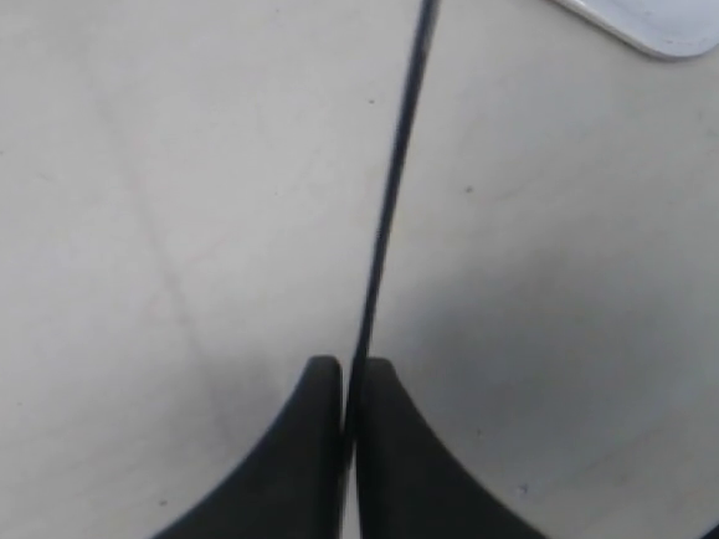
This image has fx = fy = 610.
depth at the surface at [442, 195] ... 17.6 cm.
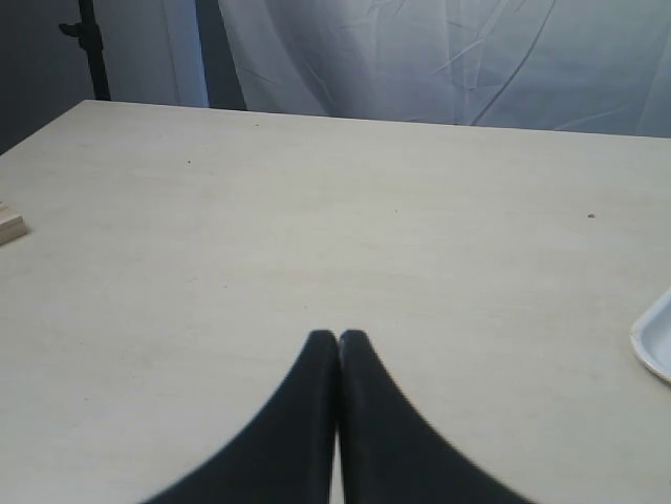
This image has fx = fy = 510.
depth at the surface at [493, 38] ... 72.0 cm.
